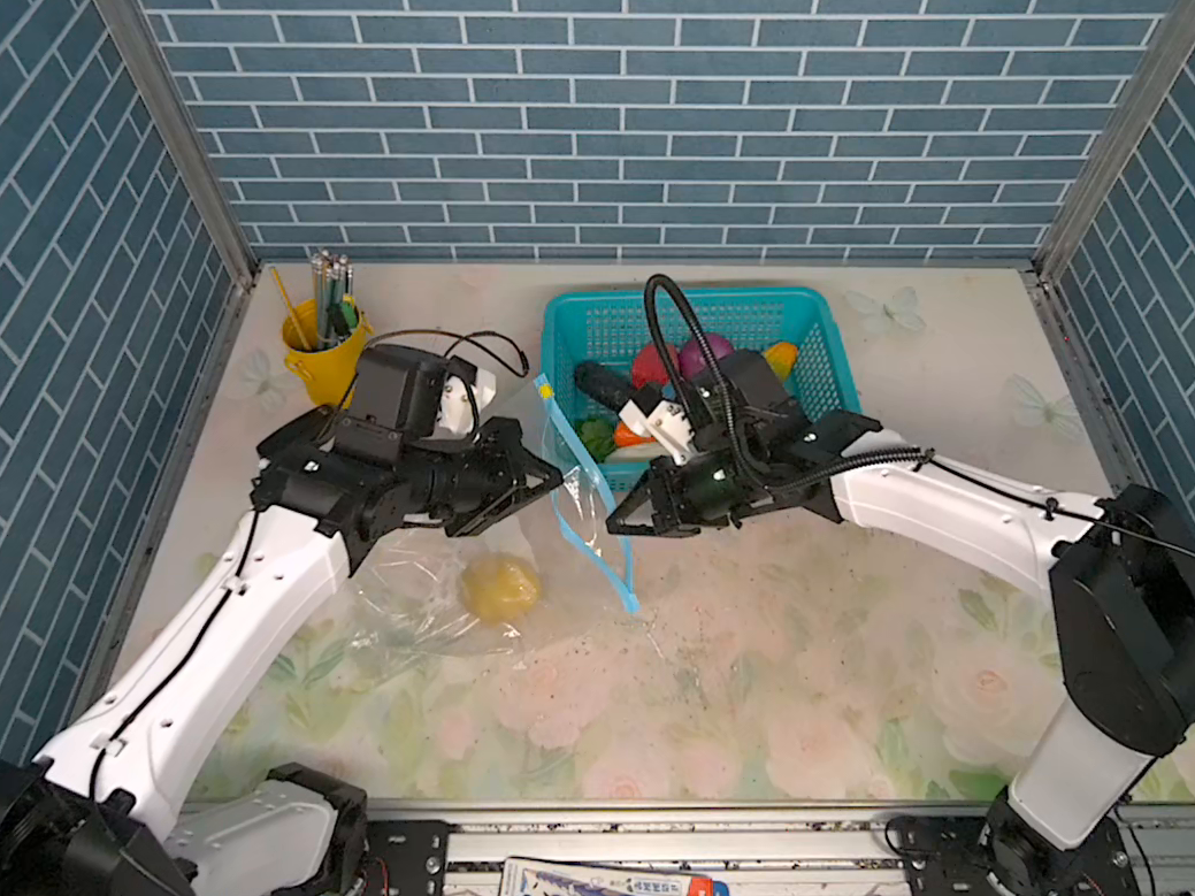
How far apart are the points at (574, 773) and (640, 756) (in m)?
0.065
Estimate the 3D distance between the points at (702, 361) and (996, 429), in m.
0.568
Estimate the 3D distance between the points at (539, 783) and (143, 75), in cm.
89.7
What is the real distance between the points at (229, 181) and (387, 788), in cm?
79.7
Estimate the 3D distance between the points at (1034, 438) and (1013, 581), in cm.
60.2
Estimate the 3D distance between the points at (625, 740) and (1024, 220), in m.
0.900
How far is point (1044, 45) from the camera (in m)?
1.006
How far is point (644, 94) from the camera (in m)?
1.049
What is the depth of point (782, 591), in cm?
92.5
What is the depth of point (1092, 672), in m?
0.485
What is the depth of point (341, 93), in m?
1.052
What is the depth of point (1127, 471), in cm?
108.0
